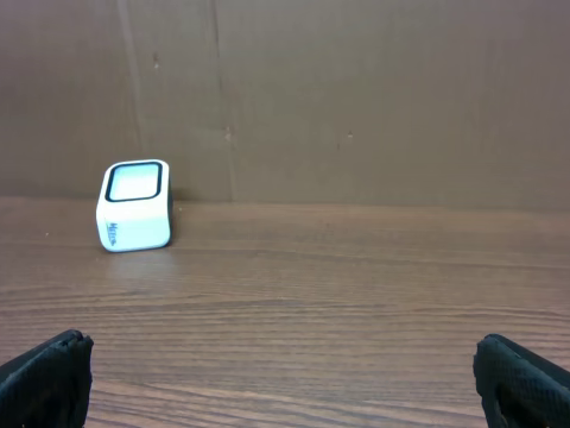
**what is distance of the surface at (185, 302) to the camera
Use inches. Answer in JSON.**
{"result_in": 16.3}

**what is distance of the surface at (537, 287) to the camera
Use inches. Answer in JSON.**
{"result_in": 16.3}

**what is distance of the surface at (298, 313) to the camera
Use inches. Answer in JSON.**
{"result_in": 15.4}

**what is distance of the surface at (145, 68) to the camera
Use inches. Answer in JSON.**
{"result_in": 23.1}

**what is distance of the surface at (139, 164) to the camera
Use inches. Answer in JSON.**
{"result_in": 22.1}

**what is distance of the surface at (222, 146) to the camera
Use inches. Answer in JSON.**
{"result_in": 24.5}

